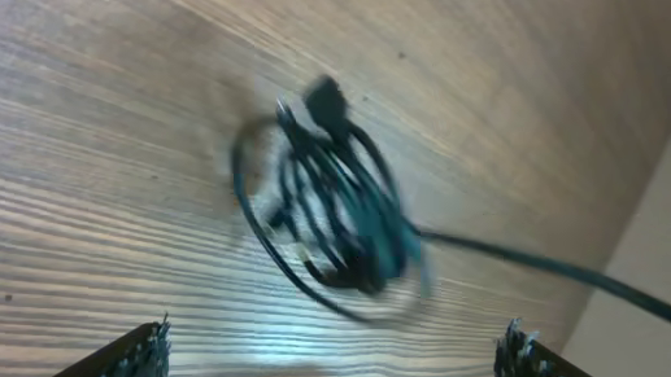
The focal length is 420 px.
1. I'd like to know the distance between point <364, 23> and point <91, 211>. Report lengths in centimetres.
~22.1 cm
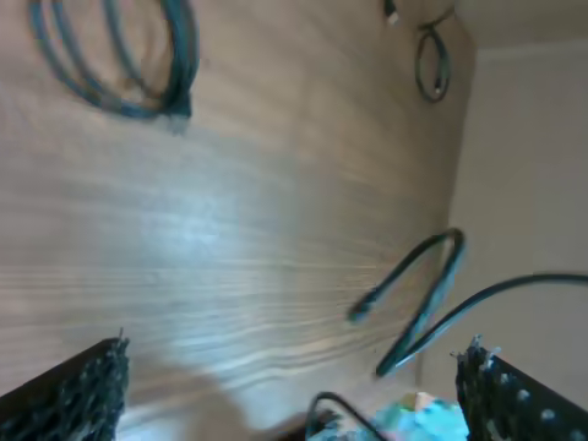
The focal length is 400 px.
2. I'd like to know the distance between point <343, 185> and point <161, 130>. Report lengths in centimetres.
~28.0 cm
